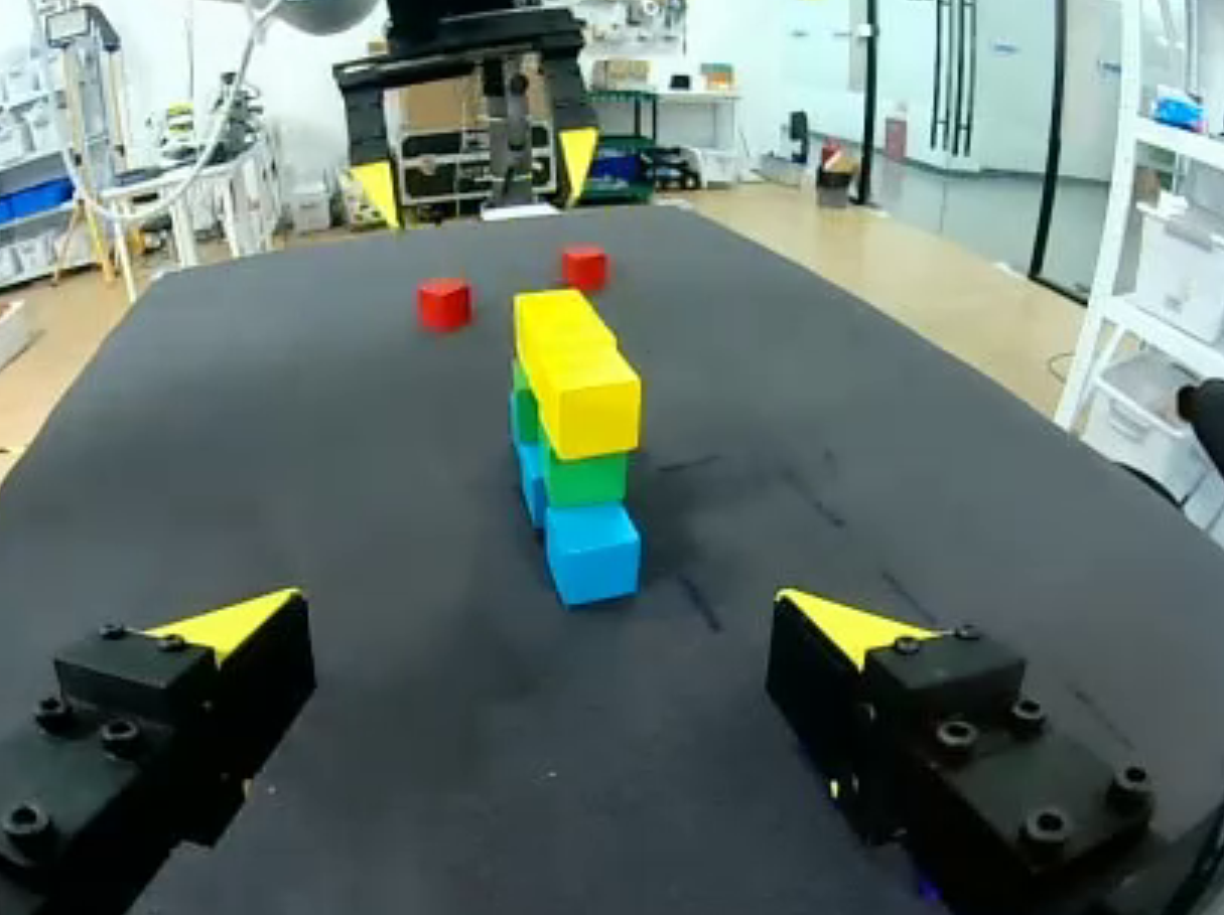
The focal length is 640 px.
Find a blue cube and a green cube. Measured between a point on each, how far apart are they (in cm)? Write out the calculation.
Blue cube: pixel (593, 548), depth: about 23.0 cm
Green cube: pixel (575, 481), depth: about 24.3 cm
Offset in the image plane: about 2.4 cm
Depth offset = 24.3 - 23.0 = 1.3 cm
Total distance = sqrt(offset in the image plane^2 + depth offset^2) = sqrt(2.4^2 + 1.3^2) = 2.7 cm
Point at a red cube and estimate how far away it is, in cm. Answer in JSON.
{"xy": [587, 264], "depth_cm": 54.5}
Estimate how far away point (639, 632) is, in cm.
22.7
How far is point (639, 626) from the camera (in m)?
0.229
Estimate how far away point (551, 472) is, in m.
0.241
